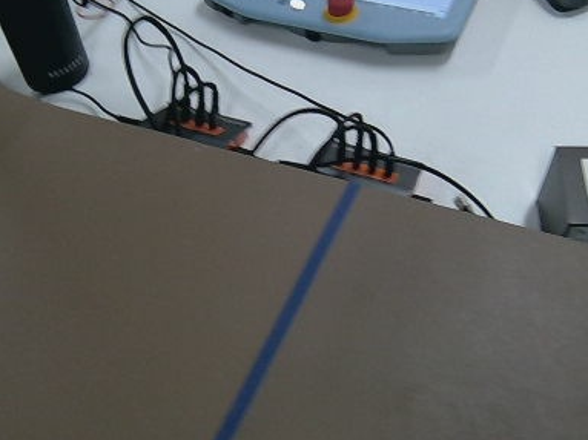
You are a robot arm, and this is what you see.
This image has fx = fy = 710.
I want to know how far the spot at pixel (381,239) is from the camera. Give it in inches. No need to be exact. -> Approximately 20 in.
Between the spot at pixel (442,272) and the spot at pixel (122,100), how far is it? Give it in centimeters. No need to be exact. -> Approximately 39 cm.
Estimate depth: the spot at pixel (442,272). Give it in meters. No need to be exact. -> Approximately 0.48 m.
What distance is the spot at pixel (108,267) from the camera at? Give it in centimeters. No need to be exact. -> Approximately 53 cm.
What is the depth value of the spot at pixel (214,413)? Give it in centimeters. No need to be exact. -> Approximately 44 cm.
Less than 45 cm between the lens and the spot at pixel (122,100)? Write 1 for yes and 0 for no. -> 0
